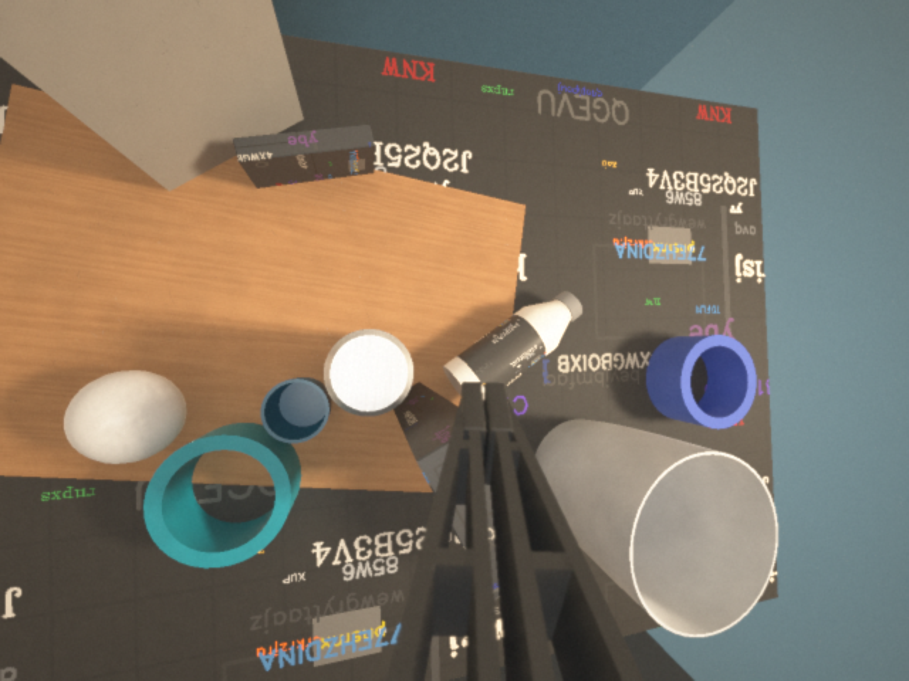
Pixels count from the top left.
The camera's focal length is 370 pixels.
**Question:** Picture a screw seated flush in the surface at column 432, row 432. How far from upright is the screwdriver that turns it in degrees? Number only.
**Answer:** 90

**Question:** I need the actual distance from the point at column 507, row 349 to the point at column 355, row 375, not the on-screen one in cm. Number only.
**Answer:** 15.5

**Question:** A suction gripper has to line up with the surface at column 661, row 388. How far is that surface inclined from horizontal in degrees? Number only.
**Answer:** 90

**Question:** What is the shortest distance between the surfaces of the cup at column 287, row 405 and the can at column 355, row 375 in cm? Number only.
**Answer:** 1.4

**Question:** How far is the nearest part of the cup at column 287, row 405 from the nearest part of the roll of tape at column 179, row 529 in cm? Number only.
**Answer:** 0.8

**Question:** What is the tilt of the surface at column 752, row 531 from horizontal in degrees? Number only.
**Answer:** 90

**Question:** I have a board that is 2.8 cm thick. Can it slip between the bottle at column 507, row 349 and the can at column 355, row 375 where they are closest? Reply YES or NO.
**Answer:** YES

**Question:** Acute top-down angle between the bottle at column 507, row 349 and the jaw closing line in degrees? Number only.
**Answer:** 38

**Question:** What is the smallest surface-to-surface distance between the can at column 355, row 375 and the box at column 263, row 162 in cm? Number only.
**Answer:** 15.0

